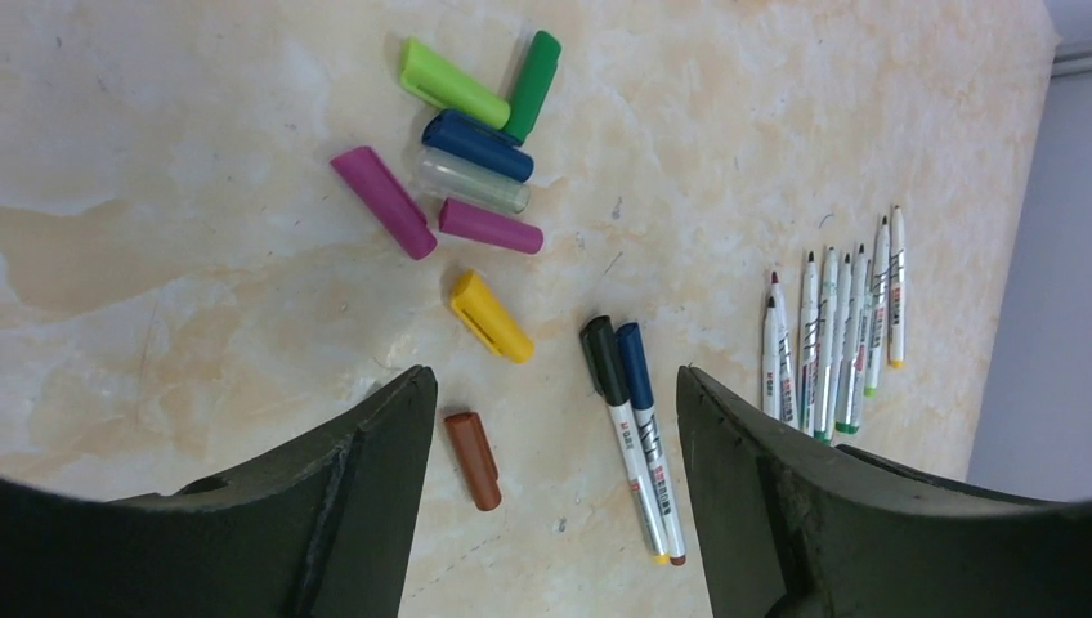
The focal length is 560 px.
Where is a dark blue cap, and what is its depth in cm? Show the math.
Position in the image: (477, 144)
Opposite edges: (429, 123), (534, 164)
Size in pixels = √((534 - 429)² + (164 - 123)²) = 113 px
Actual size ≈ 4.1 cm
Depth = focal length · actual size / size in pixels = 560 · 4.1 / 113 = 20.3 cm
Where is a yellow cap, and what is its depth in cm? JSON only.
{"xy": [489, 316], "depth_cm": 20.5}
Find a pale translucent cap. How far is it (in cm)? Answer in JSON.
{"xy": [473, 180], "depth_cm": 19.5}
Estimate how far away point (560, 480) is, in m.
0.249
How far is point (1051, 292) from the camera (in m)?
0.637
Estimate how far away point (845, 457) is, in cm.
8.7
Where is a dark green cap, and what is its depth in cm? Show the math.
Position in the image: (533, 84)
Opposite edges: (511, 137), (552, 35)
Size in pixels = √((552 - 511)² + (137 - 35)²) = 110 px
Actual size ≈ 4.2 cm
Depth = focal length · actual size / size in pixels = 560 · 4.2 / 110 = 21.4 cm
